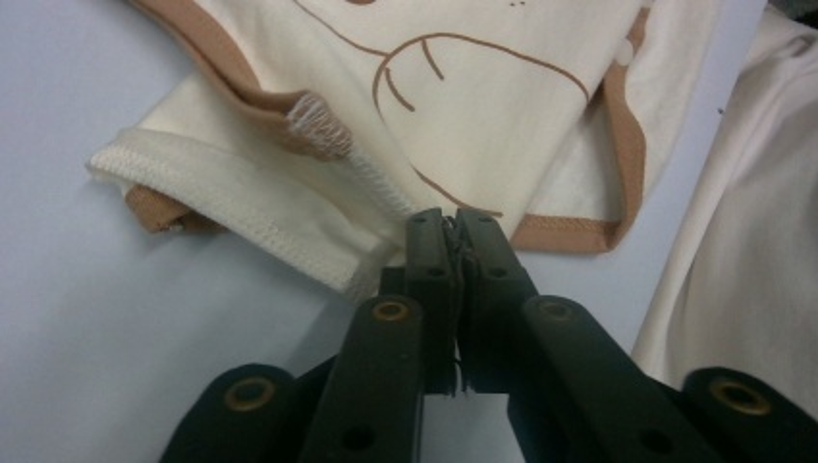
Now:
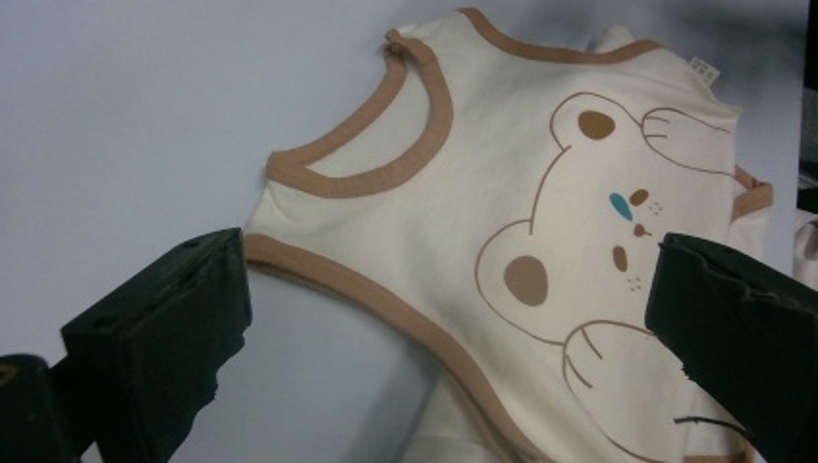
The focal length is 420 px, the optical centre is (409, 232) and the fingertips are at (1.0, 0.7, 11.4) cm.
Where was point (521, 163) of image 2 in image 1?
out of view
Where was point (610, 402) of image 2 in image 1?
[437, 133]
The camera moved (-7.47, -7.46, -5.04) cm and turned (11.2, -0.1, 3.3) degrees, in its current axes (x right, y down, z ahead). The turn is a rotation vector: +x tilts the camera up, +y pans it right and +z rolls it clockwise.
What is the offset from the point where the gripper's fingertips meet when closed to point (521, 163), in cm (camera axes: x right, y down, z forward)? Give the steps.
Match in image 1: out of view, so can't triangulate
Depth by eye ~ 22.7 cm
Right of the camera = (x - centre x) * depth / focal length = (521 - 409) * 22.7 / 420 = 6.1 cm
Down from the camera = (y - centre y) * depth / focal length = (163 - 232) * 22.7 / 420 = -3.7 cm
From the fingertips = (right, down, depth) - fingertips = (6.1, -3.7, 22.7) - (1.0, 0.7, 11.4) = (5.1, -4.4, 11.3) cm
Is that point where the fingertips would close? no
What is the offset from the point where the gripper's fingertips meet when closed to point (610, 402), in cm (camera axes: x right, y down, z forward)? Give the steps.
Match in image 1: (437, 133)
Lens distortion: small
With the camera's turn undone = (437, 133) rotated by (-11.2, 0.1, -3.3) degrees = (434, 215)
Disparity in y = 215 - 402 = -187 px
Pixels from centre = 215 - 232 = -17 px
Depth = (focal length * move down - pixels from centre * move ahead) / disparity = (420 * (-7.46) - (-17) * (-5.04)) / (-187) = (-3133.2 - 85.68) / (-187) = -3218.88 / (-187) = 17.2 cm
Right of the camera = (x - centre x) * depth / focal length = (610 - 409) * 17.2 / 420 = 8.2 cm
Down from the camera = (y - centre y) * depth / focal length = (402 - 232) * 17.2 / 420 = 7.0 cm
From the fingertips = (right, down, depth) - fingertips = (8.2, 7.0, 17.2) - (1.0, 0.7, 11.4) = (7.2, 6.3, 5.8) cm
Is that point where the fingertips would close? no
